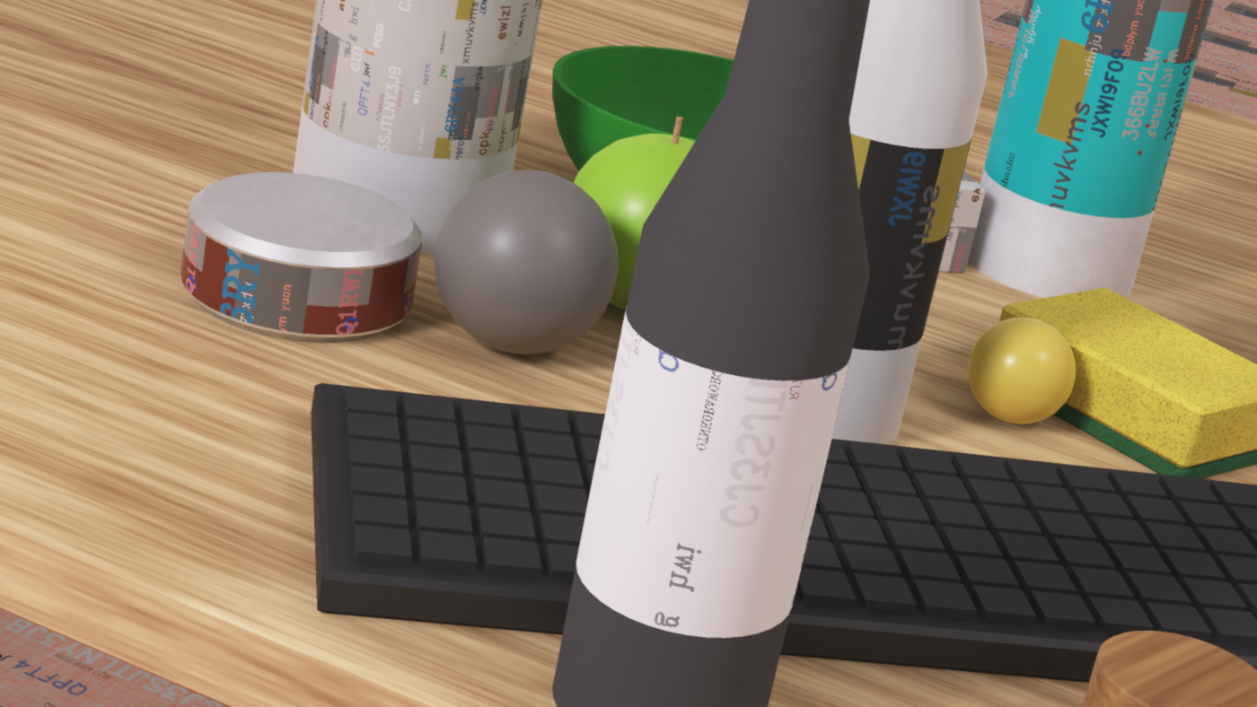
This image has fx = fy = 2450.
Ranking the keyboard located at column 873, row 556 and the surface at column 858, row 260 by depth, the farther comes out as the keyboard located at column 873, row 556.
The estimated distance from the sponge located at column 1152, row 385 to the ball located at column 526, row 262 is 9.3 inches.
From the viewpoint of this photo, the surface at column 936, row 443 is 35.0 inches away.
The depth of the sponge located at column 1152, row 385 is 35.3 inches.
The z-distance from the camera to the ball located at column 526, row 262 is 33.6 inches.
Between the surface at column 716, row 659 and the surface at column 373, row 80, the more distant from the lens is the surface at column 373, row 80.
